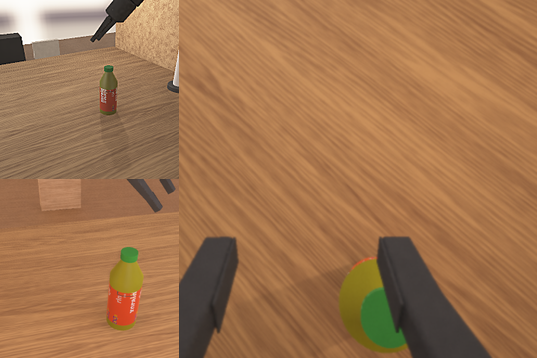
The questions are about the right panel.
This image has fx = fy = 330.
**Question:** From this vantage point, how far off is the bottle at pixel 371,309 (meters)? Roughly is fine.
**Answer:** 0.19 m.

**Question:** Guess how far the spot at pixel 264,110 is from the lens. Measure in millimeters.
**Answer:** 402 mm.

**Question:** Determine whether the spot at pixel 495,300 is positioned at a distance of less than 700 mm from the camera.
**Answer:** Yes.

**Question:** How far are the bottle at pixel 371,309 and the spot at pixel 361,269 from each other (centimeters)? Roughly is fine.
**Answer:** 5 cm.

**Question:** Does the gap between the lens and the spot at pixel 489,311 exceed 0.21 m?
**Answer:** Yes.

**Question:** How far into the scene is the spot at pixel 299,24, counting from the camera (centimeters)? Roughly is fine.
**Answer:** 43 cm.

